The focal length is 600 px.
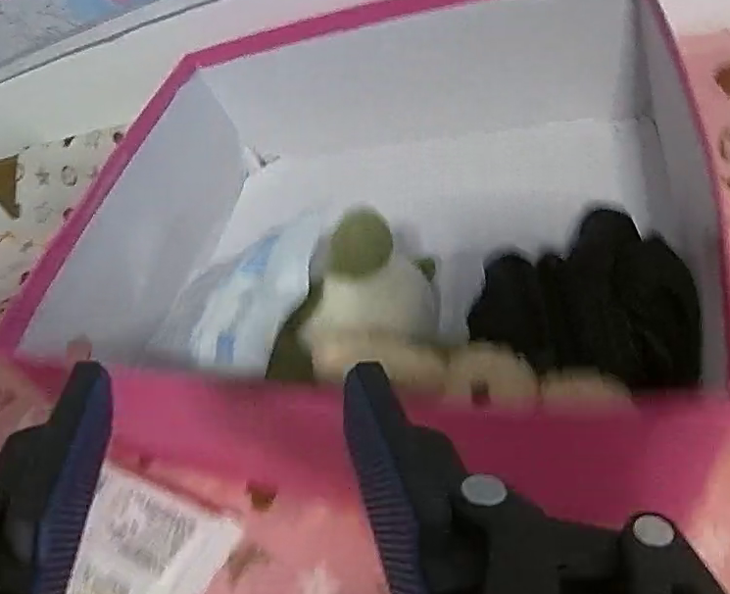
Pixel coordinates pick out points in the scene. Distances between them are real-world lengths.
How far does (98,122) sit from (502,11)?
38.6 centimetres

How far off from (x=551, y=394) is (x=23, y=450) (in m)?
0.158

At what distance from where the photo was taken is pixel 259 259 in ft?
0.835

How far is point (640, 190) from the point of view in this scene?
0.977 ft

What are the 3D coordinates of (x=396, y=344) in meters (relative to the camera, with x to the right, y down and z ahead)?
(0.012, 0.018, 0.226)

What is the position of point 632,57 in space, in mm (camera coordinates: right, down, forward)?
(157, -125, 297)

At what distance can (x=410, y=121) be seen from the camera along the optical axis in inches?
14.80

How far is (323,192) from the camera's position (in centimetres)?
39.4

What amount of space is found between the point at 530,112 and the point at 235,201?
213mm

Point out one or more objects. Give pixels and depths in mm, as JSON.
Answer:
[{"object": "box", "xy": [592, 458], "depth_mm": 155}, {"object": "green-and-white plush toy", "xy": [362, 297], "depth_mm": 254}]

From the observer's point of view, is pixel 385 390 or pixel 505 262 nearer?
pixel 385 390

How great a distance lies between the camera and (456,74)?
33.9 centimetres

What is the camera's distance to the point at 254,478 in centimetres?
26.0

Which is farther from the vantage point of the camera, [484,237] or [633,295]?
[484,237]

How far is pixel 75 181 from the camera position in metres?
0.511

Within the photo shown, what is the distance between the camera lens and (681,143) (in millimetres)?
223

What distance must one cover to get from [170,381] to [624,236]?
192 millimetres

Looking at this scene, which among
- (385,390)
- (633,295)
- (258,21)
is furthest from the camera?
(258,21)
